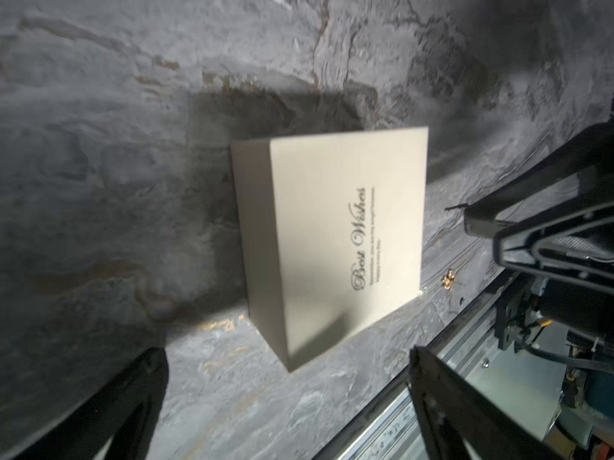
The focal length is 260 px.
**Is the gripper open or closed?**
It is open.

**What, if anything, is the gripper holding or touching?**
The gripper doesn't appear to be holding anything.

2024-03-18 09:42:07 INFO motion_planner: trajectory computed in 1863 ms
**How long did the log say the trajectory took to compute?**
The log says it took 1863 ms.

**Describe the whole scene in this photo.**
A pale box with dark printed lettering sits on a grey, marbled surface with brownish veins. Two dark gripper fingers reach in from the bottom edge, and a black mechanical part is at the right. Metal framing and some dark clutter show in the lower right corner.

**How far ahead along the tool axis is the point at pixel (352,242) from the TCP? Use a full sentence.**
Depth-wise, along the approach, the point at pixel (352,242) lies in front of the fingers by 0.9 inches.

